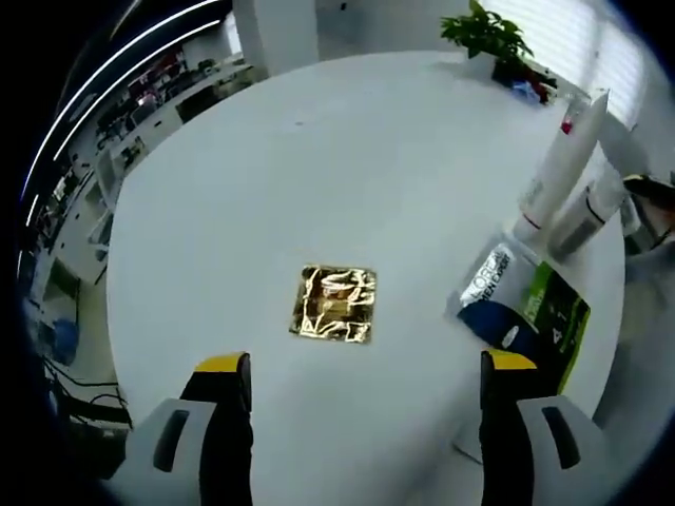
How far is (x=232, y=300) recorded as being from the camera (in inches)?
7.17

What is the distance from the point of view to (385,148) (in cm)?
27.7

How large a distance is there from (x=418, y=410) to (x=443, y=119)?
42.7 cm

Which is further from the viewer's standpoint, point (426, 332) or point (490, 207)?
point (490, 207)

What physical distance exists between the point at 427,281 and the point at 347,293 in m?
0.068

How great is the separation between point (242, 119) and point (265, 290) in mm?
451

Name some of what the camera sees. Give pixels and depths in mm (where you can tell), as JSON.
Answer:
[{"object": "gold foil sachet", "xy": [335, 304], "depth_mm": 177}, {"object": "white tabletop", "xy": [316, 158], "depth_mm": 273}, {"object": "white bottles", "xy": [564, 169]}, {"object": "flat green-and-black packet", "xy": [527, 306], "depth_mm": 158}]

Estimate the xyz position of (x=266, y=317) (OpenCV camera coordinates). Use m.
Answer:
(-0.079, 0.049, 0.174)

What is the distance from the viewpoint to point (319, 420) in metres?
0.133

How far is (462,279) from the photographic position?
180 mm

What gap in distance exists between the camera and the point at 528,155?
0.916 ft

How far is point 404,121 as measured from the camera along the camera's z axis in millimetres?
318

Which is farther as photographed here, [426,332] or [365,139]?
[365,139]

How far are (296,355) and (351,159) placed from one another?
23.4 centimetres

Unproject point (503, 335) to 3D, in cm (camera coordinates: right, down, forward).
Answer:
(11.9, 6.3, 14.9)

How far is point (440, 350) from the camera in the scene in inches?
6.06

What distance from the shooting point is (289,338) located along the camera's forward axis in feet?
0.540

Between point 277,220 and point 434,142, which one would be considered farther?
point 434,142
